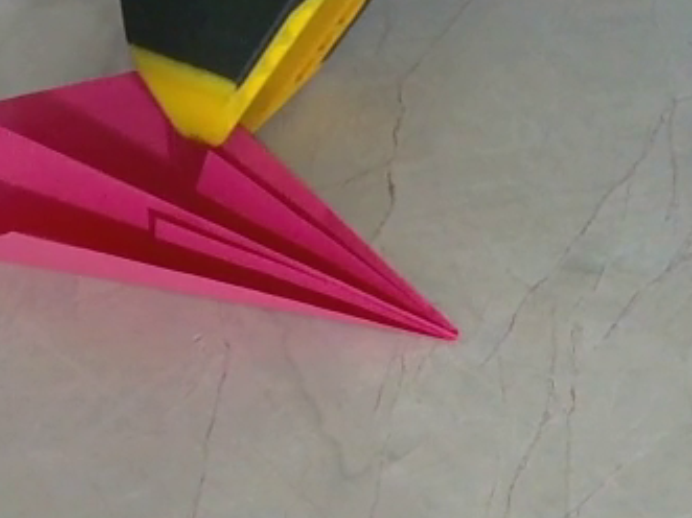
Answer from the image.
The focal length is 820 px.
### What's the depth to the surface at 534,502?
21.4 cm

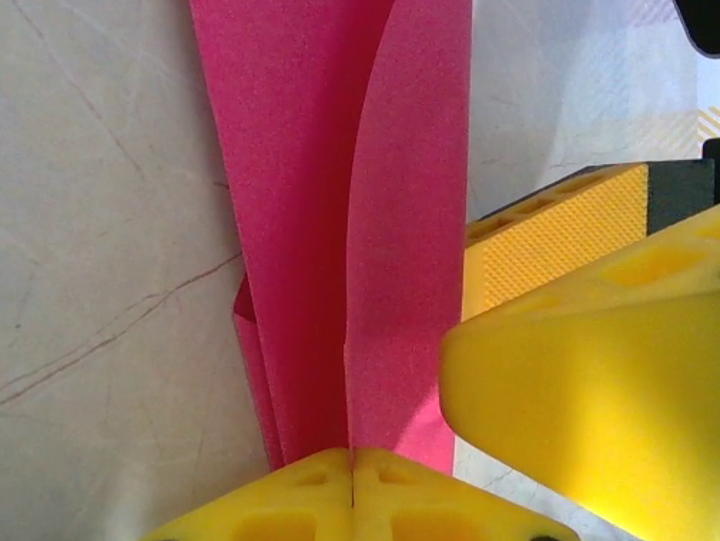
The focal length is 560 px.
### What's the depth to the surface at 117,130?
6.7 cm

